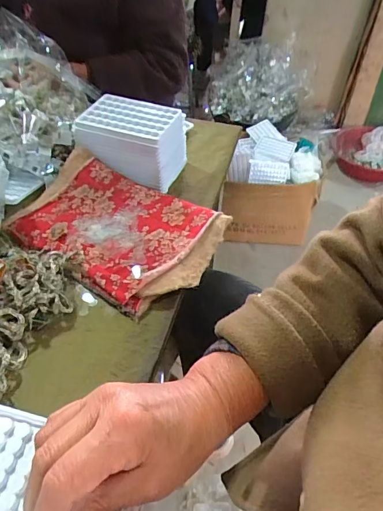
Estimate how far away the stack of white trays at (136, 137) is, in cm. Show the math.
Opposite edges: (74, 120), (186, 162)
Real size ≈ 16.7 cm
Size in the image = √((186 − 74)² + (162 − 120)²) = 120 px
Focal length ≈ 400 px
Distance = focal length × real size ÷ size in the image = 400 × 16.7 ÷ 120 = 55.7 cm
